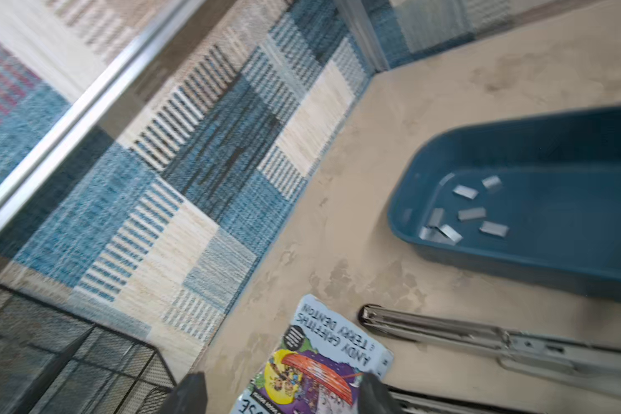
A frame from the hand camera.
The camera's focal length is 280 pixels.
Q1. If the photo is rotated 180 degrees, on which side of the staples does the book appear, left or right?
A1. right

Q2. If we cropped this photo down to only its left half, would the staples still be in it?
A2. no

